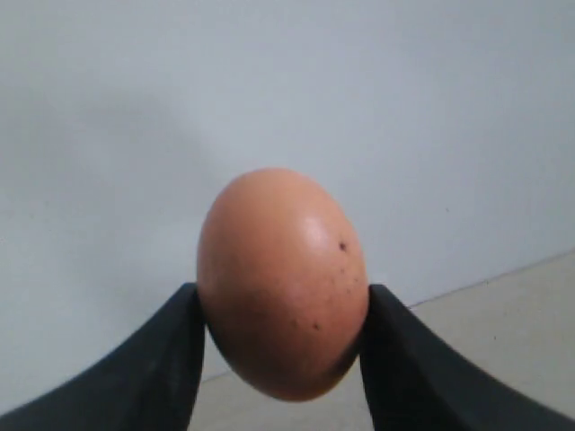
Q: how far apart the spot at pixel (269, 14) and the spot at pixel (83, 242)
Measure in cm.
A: Straight line: 28.3 centimetres.
Q: Roughly how much farther back than the spot at pixel (370, 365) is the spot at pixel (397, 64) (cm)?
A: My estimate is 24.3 centimetres.
Q: the depth at the spot at pixel (269, 14) (cm)?
A: Its depth is about 33.5 centimetres.
Q: Quick one: the spot at pixel (83, 242) or the spot at pixel (269, 221), which is farther out from the camera?
A: It's the spot at pixel (83, 242).
Q: Under 100 centimetres from the camera, the spot at pixel (154, 166)?
A: Yep.
